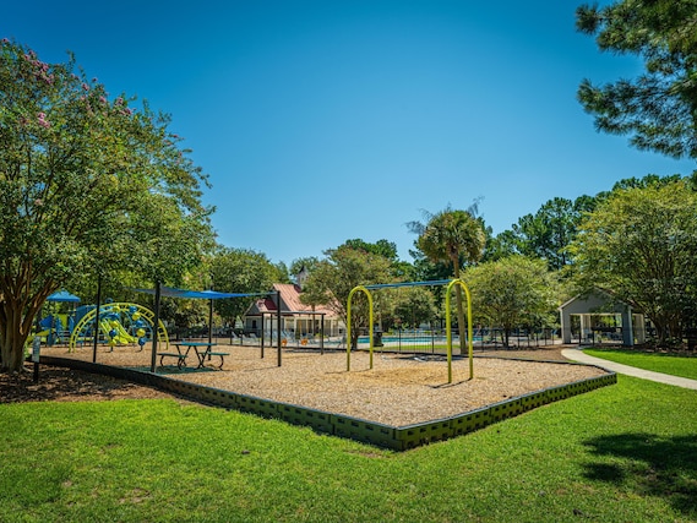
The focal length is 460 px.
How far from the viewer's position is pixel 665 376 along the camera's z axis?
40.0 feet

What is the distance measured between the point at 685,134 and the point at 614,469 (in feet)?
16.4

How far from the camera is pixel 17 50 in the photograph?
9758 mm

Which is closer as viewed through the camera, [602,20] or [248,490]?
[248,490]

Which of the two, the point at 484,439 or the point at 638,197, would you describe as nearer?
the point at 484,439

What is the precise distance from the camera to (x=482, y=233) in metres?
20.9

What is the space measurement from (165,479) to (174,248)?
24.6ft

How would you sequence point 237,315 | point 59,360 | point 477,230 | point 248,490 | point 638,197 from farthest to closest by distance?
point 237,315 > point 638,197 > point 477,230 > point 59,360 > point 248,490

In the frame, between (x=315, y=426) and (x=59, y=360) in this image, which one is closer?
(x=315, y=426)

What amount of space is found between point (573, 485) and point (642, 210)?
2504cm

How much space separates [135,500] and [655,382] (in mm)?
11582

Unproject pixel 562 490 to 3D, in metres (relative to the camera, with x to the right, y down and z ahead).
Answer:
(1.93, 2.07, 4.15)

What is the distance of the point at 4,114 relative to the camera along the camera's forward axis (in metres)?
8.94

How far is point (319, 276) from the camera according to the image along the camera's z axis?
26349 mm

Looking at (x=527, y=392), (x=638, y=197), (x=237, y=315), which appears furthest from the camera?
(x=237, y=315)

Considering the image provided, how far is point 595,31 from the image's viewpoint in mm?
6209

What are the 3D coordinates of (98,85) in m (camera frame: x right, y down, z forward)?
(-5.90, -4.16, 10.67)

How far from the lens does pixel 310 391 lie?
352 inches

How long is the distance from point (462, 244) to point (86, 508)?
18379 mm

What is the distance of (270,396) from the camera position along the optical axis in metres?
8.37

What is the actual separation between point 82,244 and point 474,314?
2576cm

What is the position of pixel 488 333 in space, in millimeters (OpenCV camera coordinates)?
(10934, 5672, 35981)

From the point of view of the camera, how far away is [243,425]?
6.48 m
